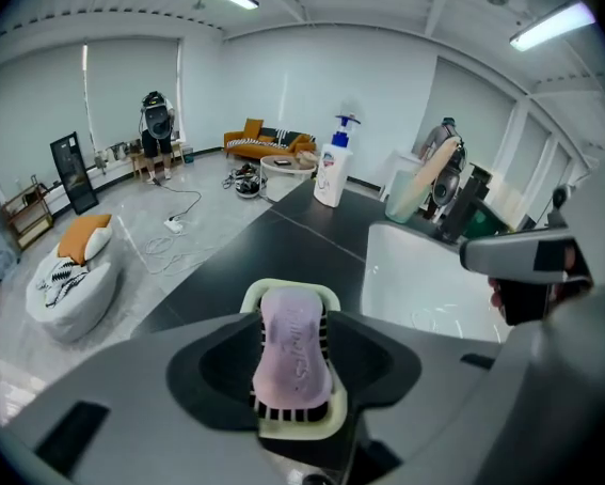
Does the surface at x=319, y=149 sit beyond the 5.6 m mark from the camera?
No.
The surface at x=198, y=112 or the surface at x=147, y=192: which one is farther away from the camera?
The surface at x=198, y=112.
What distance separates the surface at x=272, y=237 from the camera?
About 0.22 m.
Give me the depth of the surface at x=239, y=139.
About 2.61 m.
Camera distance of the surface at x=257, y=204?
About 1.62 m.
What's the 3D distance the surface at x=239, y=139 to the surface at x=198, y=112?
About 1.03 m.
